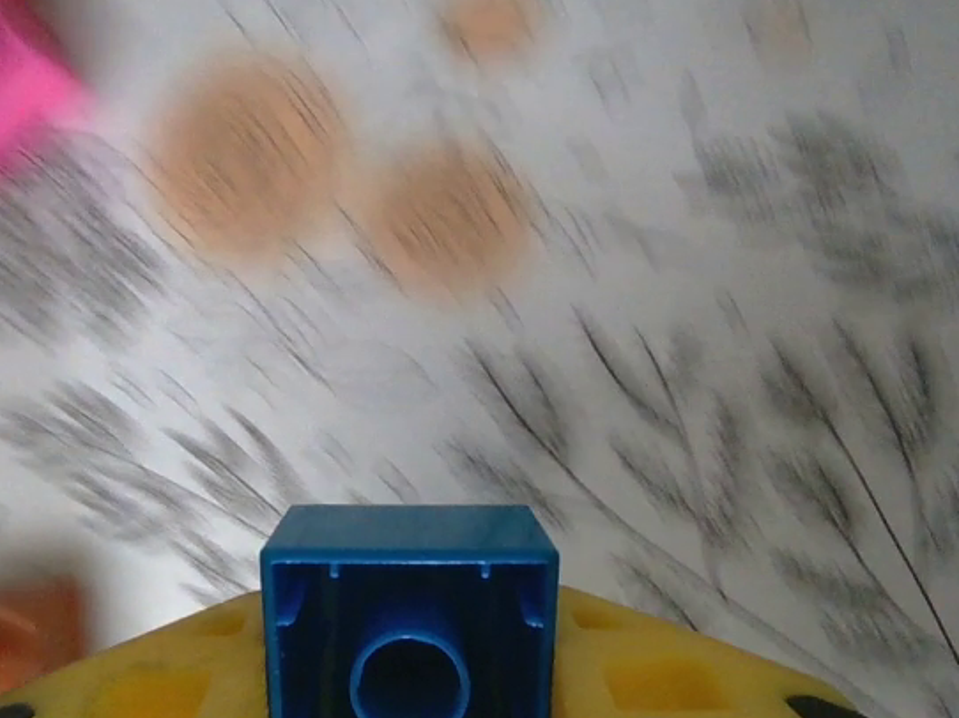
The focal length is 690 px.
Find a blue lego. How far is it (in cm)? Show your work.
Location: (411, 614)
Edge pixels: (266, 646), (552, 646)
Span in pixels = 552 - 266 = 286 px
Real span ~ 2.9 cm
Distance = focal length * real span / span in pixels = 690 * 2.9 / 286 = 7.0 cm
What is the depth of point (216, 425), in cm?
13.3
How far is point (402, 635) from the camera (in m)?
0.067
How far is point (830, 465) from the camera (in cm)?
11.1
